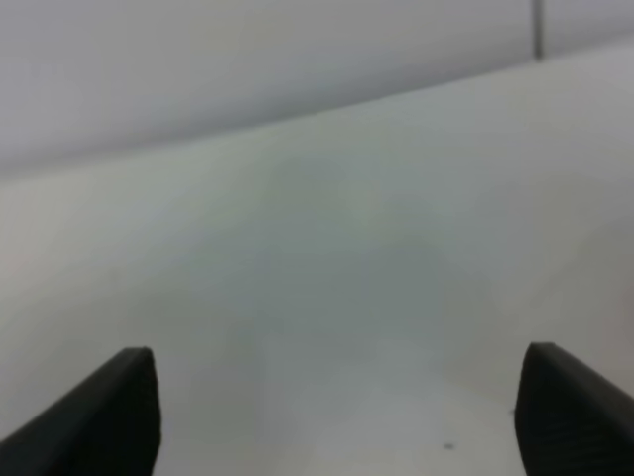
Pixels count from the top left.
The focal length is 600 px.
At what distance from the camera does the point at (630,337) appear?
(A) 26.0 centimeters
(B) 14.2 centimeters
A
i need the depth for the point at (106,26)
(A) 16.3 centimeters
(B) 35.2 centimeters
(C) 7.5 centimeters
B
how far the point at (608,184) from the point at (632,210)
1.7 centimeters.
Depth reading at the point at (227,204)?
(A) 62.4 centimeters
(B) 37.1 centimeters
B
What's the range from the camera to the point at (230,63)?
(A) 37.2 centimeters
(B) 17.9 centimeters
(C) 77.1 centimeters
A
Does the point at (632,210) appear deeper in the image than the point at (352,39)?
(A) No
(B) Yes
A
